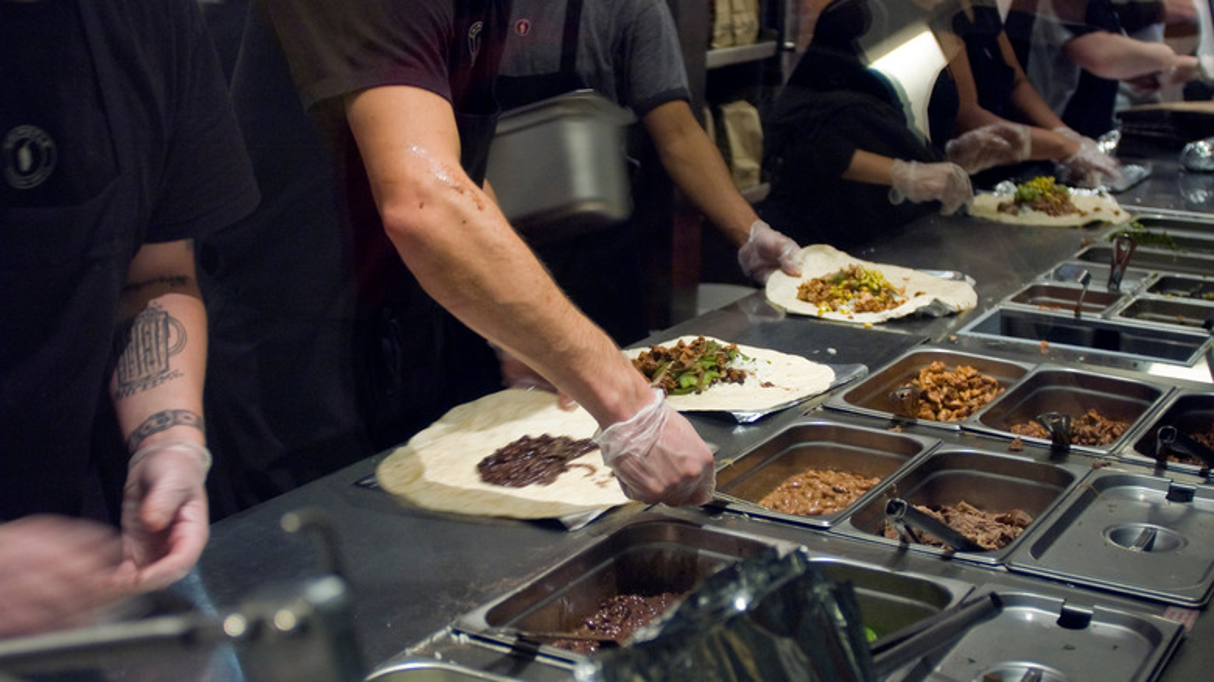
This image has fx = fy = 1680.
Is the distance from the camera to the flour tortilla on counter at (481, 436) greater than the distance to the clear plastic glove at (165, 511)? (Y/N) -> Y
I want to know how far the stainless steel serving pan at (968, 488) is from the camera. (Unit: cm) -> Approximately 184 cm.
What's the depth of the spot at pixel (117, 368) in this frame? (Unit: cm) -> Roughly 170 cm from the viewpoint.
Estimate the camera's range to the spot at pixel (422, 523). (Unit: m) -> 1.71 m or so.
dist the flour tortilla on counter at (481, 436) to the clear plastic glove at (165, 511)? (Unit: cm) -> Best guess: 47 cm.
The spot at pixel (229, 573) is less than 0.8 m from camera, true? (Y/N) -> N
